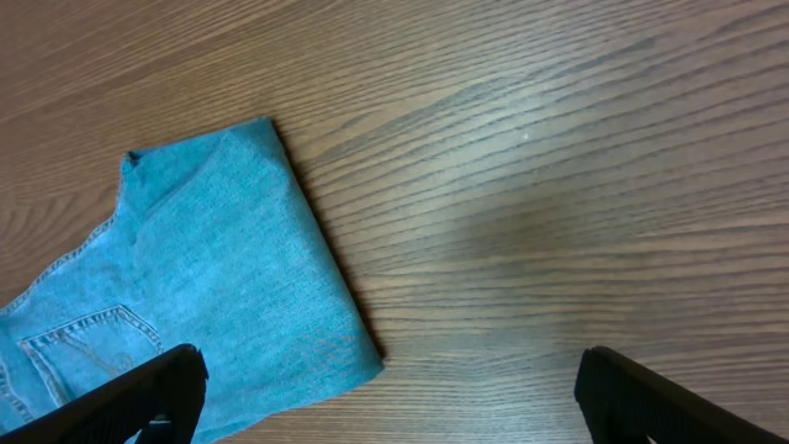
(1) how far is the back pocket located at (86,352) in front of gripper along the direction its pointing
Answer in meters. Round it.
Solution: 0.23m.
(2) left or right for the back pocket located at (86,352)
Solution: Left.
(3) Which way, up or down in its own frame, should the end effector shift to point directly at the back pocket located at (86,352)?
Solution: Down.
